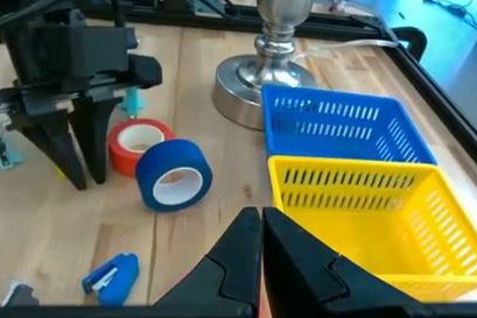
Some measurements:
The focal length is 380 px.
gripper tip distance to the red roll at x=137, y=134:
288 millimeters
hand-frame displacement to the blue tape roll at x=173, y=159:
57 millimeters to the left, then 44 millimeters down, then 183 millimeters forward
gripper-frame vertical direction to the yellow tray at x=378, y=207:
Down
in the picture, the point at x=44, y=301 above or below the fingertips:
Below
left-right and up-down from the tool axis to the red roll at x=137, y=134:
105 millimeters to the left, then 48 millimeters down
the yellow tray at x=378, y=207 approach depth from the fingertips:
220 millimeters
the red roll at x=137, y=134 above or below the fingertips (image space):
Above
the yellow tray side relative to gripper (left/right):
Right
